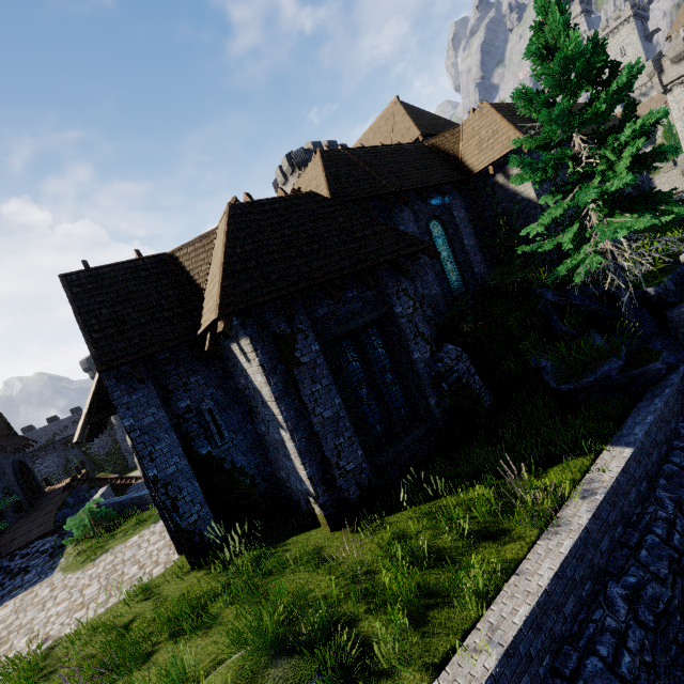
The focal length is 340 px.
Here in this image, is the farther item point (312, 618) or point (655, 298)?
point (655, 298)

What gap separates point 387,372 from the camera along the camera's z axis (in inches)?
400

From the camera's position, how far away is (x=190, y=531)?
30.7 ft

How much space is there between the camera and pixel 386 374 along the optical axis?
10117 millimetres

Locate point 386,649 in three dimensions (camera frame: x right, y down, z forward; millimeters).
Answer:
(684, 4741, 5277)

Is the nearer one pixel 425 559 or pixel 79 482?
pixel 425 559

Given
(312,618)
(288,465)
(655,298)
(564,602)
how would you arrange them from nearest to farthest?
(564,602), (312,618), (288,465), (655,298)

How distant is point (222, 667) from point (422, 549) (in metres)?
3.93

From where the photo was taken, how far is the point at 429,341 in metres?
10.7

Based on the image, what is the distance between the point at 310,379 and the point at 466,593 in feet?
16.8

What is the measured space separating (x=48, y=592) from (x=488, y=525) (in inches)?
568

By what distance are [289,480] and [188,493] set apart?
276 cm

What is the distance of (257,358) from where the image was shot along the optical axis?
320 inches

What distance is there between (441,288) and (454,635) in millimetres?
13279

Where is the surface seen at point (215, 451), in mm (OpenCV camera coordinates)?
(-3752, 3246, 10133)

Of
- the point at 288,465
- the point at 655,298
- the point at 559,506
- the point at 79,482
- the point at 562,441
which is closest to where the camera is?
the point at 559,506

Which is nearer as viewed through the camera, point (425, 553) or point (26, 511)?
point (425, 553)

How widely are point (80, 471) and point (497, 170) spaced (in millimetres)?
41944

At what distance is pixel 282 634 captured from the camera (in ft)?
18.9

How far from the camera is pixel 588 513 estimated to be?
622cm

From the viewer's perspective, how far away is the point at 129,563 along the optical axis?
1120 cm

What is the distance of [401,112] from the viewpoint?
2822 centimetres

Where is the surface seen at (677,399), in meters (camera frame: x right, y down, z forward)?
(8.76, 1.50, 8.95)
